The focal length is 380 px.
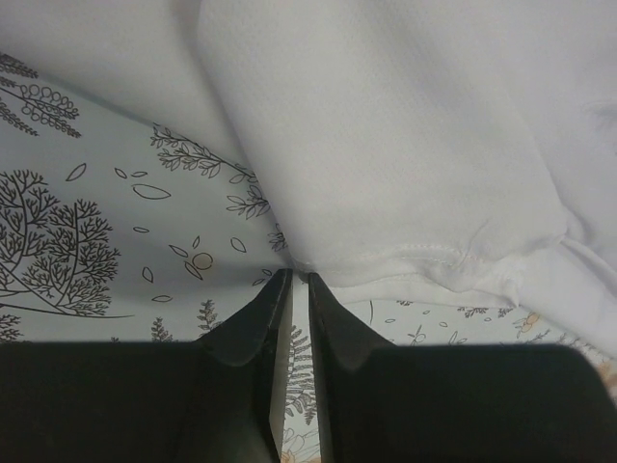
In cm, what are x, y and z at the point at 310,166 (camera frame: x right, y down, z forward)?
(0.3, -2.2, 12.3)

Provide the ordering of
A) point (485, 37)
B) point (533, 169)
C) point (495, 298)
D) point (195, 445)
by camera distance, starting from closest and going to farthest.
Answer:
point (195, 445) < point (485, 37) < point (533, 169) < point (495, 298)

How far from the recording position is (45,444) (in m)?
0.03

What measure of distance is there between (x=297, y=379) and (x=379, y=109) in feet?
0.45

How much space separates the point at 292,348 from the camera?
0.18m

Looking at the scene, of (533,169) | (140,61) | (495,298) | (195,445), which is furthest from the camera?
(495,298)

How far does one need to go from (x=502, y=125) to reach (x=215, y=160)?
10.4cm

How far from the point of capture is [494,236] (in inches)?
6.30

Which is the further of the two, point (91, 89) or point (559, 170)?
point (559, 170)

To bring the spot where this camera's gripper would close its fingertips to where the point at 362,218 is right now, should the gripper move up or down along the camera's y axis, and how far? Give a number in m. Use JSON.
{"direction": "up", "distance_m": 0.024}

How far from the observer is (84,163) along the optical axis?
4.27 inches

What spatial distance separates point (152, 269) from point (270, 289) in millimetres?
45

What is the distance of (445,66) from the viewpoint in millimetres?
119

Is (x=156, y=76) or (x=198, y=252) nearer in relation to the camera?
(x=156, y=76)

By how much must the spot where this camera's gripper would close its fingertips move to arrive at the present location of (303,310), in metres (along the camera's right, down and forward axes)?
(0.002, 0.015, 0.018)

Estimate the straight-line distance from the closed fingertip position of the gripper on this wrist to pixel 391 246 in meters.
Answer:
0.04

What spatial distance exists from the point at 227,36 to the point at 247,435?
0.293 ft

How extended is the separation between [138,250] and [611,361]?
1.203 ft

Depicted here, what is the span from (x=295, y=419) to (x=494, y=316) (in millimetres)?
129

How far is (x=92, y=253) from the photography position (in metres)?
0.12

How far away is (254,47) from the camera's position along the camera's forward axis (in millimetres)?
98

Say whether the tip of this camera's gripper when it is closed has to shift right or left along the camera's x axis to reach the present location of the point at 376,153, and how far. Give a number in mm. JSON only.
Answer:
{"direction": "right", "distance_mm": 27}

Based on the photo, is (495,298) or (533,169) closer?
(533,169)

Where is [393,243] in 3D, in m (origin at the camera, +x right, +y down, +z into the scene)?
(0.038, 0.003, 0.155)

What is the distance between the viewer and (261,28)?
0.10m

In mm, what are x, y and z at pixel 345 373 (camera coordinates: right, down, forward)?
(5, 16, 44)

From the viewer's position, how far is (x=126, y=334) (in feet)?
0.47
